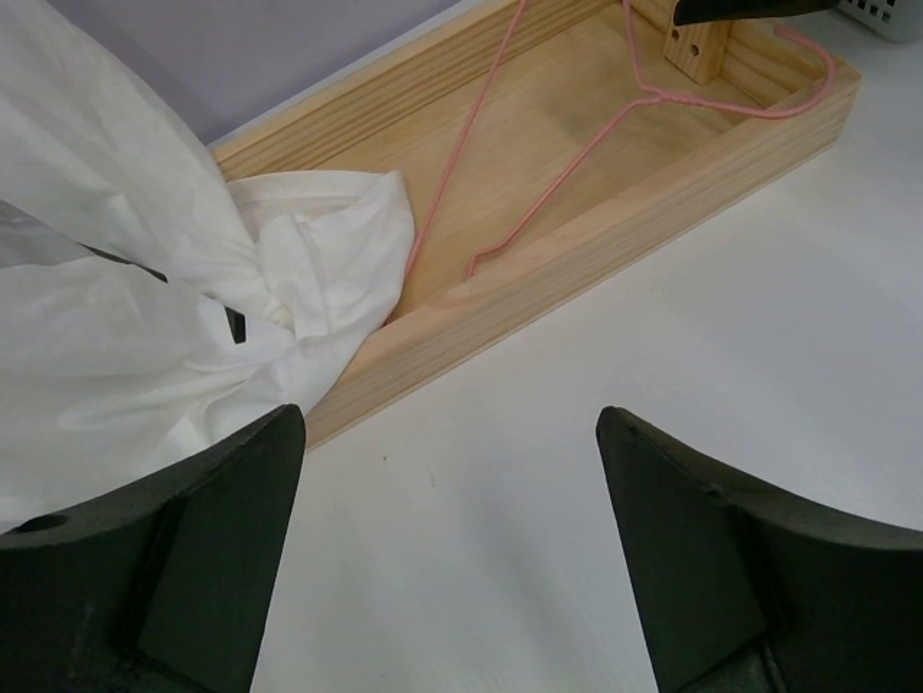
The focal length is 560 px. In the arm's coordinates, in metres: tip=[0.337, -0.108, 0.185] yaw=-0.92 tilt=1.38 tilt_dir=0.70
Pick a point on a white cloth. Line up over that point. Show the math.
White cloth: pixel (126, 376)
Going straight down, the gripper lands at: (531, 543)
Offset right in the image ≈ -0.184 m
Offset up in the image ≈ 0.066 m
Image right, in the arm's axes = (cos(yaw), sin(yaw)) = (cos(-0.92), sin(-0.92)) = (0.606, -0.796)
Image up, in the arm's axes = (-sin(yaw), cos(yaw)) = (0.796, 0.606)
Move = offset right × image right + offset up × image up = -0.184 × (0.606, -0.796) + 0.066 × (0.796, 0.606) = (-0.059, 0.186) m
Goal = tip + move = (0.337, -0.108) + (-0.059, 0.186) = (0.278, 0.078) m
Distance to move = √((-0.059)² + 0.186²) = 0.195 m
Lined up before moving (within 0.02 m)? 0.195 ≥ 0.02, so no
